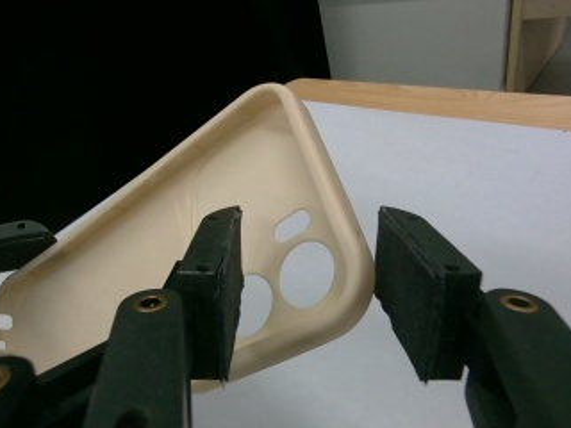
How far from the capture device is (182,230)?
0.503 feet

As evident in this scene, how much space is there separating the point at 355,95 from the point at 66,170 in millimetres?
847

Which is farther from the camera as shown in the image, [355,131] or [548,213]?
[355,131]

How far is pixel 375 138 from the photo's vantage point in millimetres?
410

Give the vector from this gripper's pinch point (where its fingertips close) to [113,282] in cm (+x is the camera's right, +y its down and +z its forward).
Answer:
(-7.8, 2.2, 4.7)

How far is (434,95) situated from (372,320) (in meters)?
0.339

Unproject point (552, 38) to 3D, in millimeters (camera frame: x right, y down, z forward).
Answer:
(1040, -687, 1527)

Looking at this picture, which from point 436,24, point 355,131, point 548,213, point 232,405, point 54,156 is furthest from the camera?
point 436,24

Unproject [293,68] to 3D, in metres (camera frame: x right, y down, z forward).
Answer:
(0.031, -0.576, 1.532)

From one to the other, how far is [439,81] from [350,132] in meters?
1.265

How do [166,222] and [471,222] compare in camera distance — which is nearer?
[166,222]

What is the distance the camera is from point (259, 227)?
135mm

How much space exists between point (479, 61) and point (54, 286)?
1527mm

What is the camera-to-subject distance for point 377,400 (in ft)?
0.704

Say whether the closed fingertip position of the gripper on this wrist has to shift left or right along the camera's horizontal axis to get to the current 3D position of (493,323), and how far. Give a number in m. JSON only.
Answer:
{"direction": "right", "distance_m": 0.027}

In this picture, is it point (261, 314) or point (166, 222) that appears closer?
point (166, 222)

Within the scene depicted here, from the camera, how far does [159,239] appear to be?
157mm

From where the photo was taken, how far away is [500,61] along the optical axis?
131.8 cm

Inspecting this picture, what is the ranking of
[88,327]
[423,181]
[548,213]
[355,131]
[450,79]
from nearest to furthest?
[88,327], [548,213], [423,181], [355,131], [450,79]

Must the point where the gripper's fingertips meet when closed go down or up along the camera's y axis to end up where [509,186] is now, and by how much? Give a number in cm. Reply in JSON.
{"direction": "up", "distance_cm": 2.8}

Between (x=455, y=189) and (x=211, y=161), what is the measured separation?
235 millimetres

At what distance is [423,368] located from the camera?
7.6 centimetres

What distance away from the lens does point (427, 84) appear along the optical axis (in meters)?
1.540

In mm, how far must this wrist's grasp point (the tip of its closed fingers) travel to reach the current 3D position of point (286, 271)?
195

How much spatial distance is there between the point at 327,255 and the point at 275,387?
10.8 centimetres

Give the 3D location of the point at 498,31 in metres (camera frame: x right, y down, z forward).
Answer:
(0.688, -0.591, 1.260)

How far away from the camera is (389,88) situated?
1.730 feet
